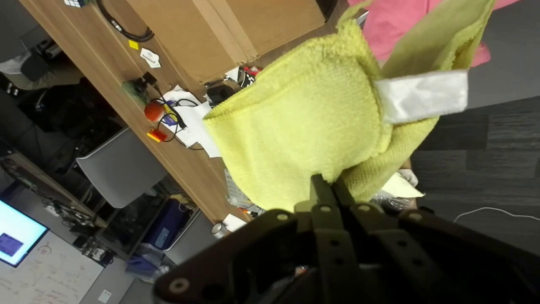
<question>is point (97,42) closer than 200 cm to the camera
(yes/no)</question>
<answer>yes</answer>
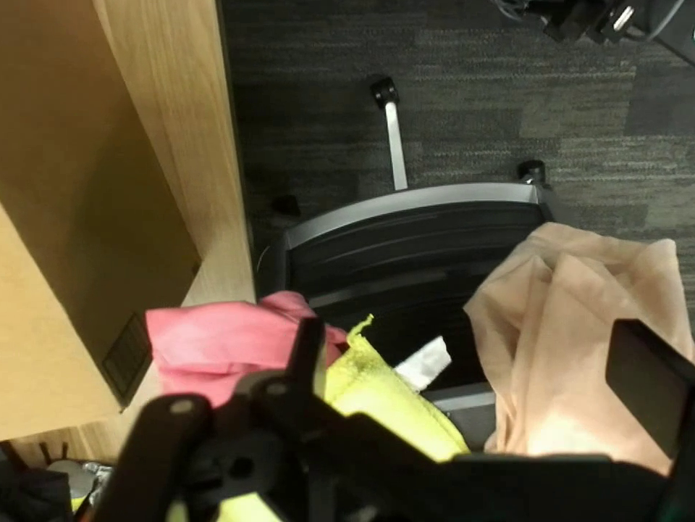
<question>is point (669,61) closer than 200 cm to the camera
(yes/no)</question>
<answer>yes</answer>
